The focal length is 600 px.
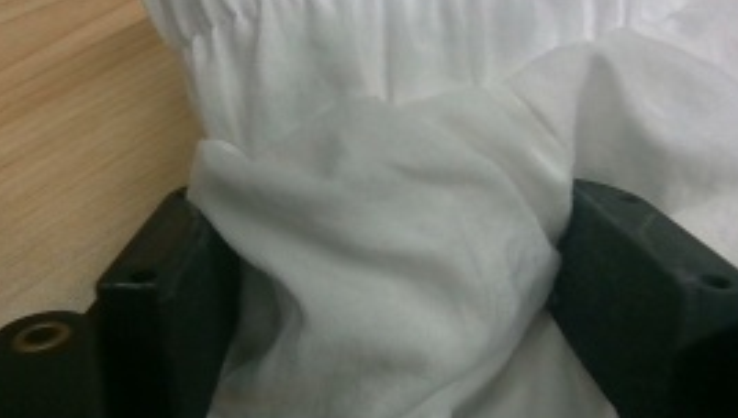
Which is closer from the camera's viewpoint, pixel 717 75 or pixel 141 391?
pixel 141 391

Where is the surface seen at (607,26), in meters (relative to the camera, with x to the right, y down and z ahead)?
(0.047, -0.036, 0.120)

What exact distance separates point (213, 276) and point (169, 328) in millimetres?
15

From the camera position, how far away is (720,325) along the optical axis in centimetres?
6.8

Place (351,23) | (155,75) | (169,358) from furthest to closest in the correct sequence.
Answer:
(155,75), (351,23), (169,358)

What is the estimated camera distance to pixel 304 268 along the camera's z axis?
0.275 ft

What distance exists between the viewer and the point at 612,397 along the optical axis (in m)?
0.082

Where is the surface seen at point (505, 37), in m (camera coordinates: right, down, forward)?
(0.023, -0.030, 0.104)

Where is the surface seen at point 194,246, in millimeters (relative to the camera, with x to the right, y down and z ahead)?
(-23, 5, 79)

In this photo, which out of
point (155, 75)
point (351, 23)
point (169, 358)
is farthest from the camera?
point (155, 75)

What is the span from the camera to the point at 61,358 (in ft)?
0.200

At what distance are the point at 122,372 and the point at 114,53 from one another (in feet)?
0.273

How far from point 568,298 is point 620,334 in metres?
0.013

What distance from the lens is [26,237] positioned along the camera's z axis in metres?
0.107

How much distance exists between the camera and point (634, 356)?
77mm

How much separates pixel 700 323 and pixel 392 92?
0.054 meters

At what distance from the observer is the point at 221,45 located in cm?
9.0

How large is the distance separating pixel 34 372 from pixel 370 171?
0.161 feet

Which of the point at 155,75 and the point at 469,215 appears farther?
the point at 155,75

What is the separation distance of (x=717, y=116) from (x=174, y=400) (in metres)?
0.105

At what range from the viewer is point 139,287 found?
68mm

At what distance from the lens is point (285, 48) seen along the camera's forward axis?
9.1cm
